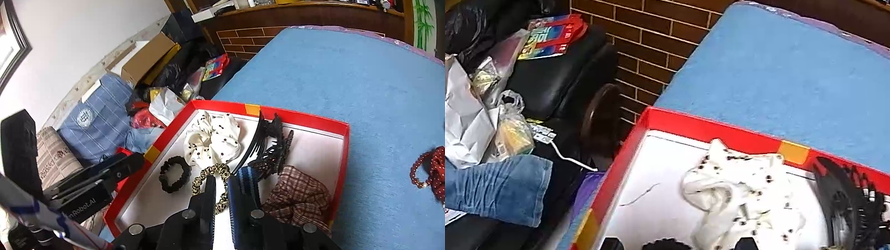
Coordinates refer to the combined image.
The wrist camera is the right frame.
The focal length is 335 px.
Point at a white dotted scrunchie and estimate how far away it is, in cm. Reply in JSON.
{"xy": [741, 203], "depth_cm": 20.6}
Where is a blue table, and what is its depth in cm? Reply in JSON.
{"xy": [820, 81], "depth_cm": 42.8}
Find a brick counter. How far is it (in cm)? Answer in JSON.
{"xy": [684, 5], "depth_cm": 82.0}
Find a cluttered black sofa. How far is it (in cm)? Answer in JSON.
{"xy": [467, 103], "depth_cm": 59.2}
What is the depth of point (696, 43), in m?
0.876
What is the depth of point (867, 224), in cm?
20.0
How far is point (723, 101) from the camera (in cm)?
35.7
